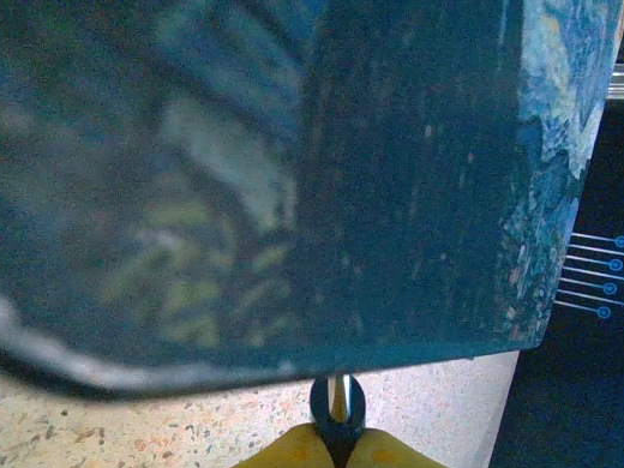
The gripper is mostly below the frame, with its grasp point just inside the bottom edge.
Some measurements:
Question: gripper cam: up or down to line up with the tiny dark blue-grey metal padlock at [337, 408]?
Answer: up

